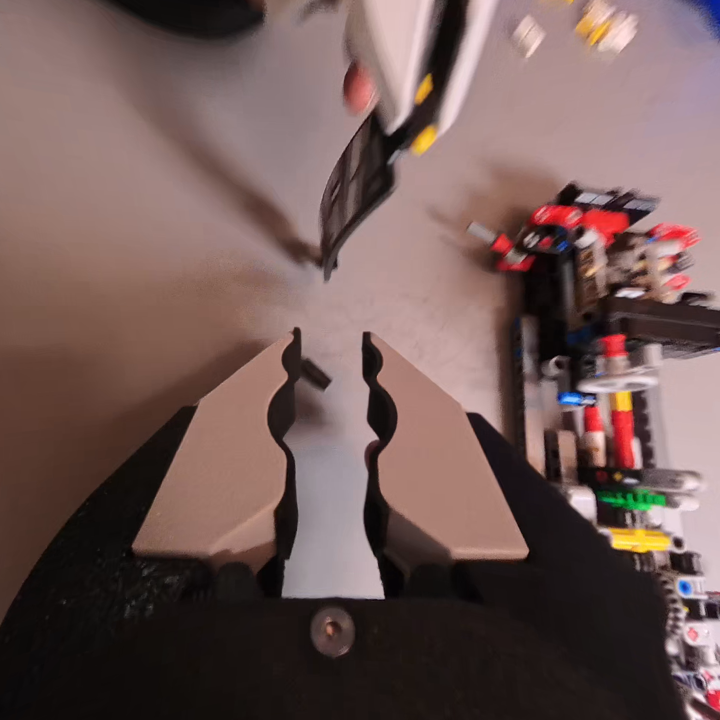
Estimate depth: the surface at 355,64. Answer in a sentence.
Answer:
Along the camera's viewing axis, the surface at 355,64 is 130 mm out.
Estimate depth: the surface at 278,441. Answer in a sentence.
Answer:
Along the camera's viewing axis, the surface at 278,441 is 86 mm out.
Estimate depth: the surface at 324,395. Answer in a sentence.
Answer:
Along the camera's viewing axis, the surface at 324,395 is 173 mm out.
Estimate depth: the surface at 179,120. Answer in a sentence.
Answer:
Along the camera's viewing axis, the surface at 179,120 is 193 mm out.
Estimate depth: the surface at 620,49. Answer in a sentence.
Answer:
Along the camera's viewing axis, the surface at 620,49 is 264 mm out.
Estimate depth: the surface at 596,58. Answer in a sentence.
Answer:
Along the camera's viewing axis, the surface at 596,58 is 259 mm out.
